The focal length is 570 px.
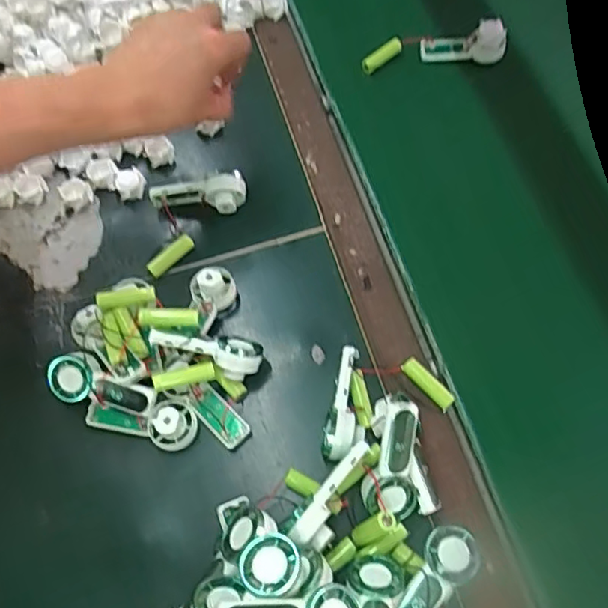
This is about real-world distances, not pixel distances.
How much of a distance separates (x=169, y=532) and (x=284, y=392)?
0.483 ft

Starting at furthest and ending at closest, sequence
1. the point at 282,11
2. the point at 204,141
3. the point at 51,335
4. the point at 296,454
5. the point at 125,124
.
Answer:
the point at 282,11 → the point at 204,141 → the point at 51,335 → the point at 296,454 → the point at 125,124

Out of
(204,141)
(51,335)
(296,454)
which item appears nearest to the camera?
(296,454)

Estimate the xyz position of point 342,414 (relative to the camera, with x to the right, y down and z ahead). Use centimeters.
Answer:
(3.1, 8.9, 45.9)

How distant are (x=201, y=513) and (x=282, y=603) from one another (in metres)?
0.14

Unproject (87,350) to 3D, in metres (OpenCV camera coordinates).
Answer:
(-0.191, 0.041, 0.504)

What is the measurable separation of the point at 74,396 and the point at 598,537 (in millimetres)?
671

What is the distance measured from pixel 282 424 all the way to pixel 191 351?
101mm

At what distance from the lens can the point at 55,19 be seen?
0.65 m

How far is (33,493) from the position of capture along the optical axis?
519 mm

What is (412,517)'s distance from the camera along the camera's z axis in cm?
44.5

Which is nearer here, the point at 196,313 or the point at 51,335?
the point at 196,313

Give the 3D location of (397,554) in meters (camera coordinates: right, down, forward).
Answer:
(0.072, 0.191, 0.436)

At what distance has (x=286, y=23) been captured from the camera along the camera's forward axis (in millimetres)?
695

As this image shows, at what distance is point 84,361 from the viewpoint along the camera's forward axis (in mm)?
484

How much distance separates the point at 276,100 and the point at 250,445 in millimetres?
373

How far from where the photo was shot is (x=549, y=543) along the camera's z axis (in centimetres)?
77.8

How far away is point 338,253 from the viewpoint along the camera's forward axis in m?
0.56

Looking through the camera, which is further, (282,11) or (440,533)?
(282,11)

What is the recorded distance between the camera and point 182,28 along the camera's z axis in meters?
0.44

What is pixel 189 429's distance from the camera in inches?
18.86

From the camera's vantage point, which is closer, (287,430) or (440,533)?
(440,533)

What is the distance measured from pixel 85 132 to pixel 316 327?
25.3 centimetres
